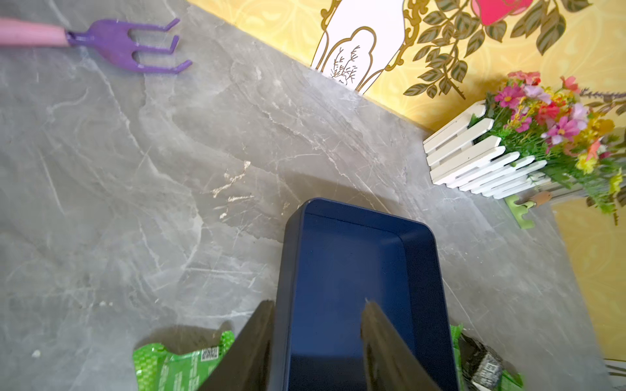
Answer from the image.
Q: Identify the one nearer the gripper fingertips: the white fence planter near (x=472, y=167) or the green packet near (x=166, y=371). Reply in plain English.
A: Out of the white fence planter and the green packet near (x=166, y=371), the TCP is closer to the green packet.
Q: How far must the fingertips go to be at the dark navy shallow storage box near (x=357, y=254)? Reply in plain English.
A: Measured at the fingertips, my distance to the dark navy shallow storage box is 20.7 cm.
